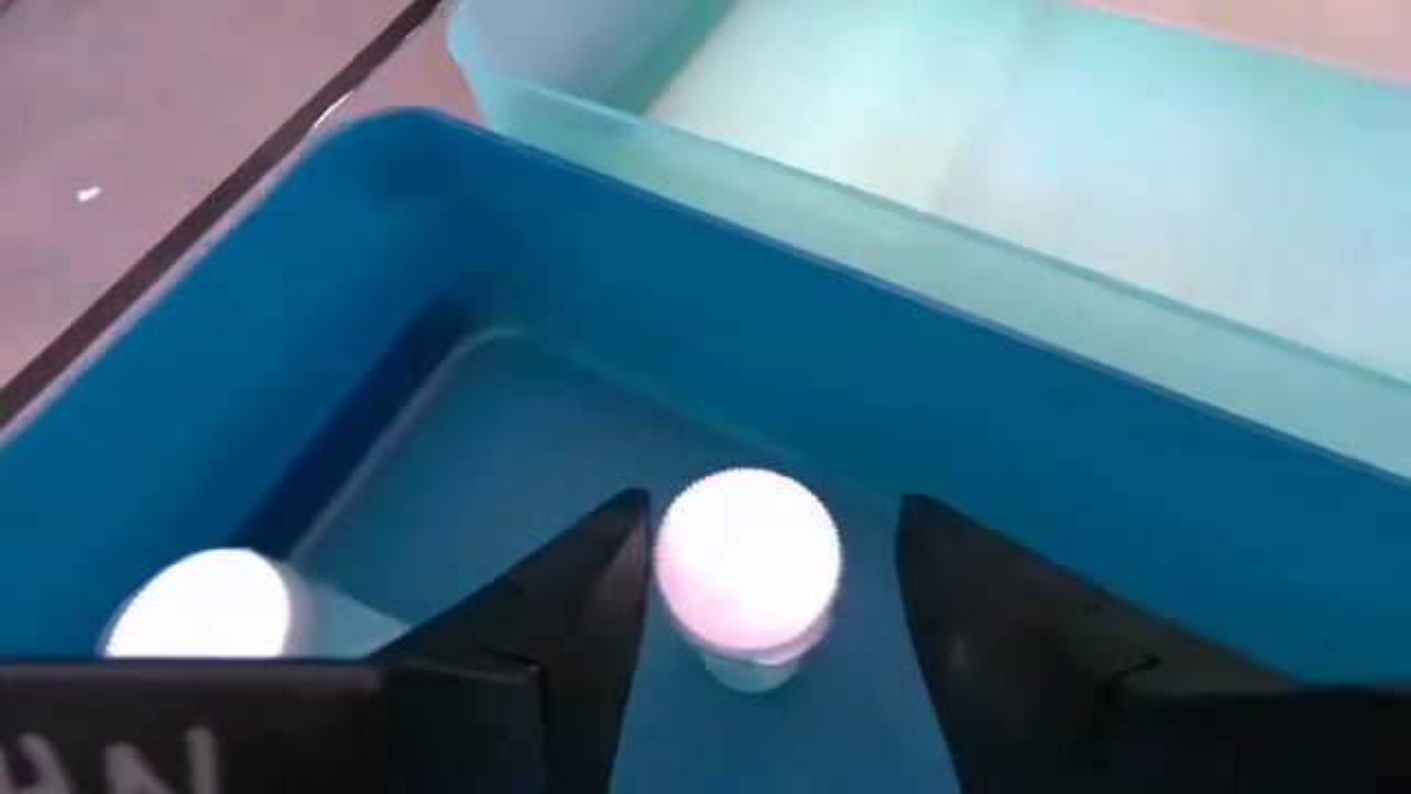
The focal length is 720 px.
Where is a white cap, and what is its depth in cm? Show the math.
Location: (746, 537)
Opposite edges: (748, 470), (748, 653)
Span in the image = 653 - 470 = 183 px
True span ≈ 2.6 cm
Depth = focal length · true span / span in the image = 720 · 2.6 / 183 = 10.2 cm
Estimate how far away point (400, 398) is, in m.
0.182
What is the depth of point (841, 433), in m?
0.163
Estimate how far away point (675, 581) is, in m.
0.102
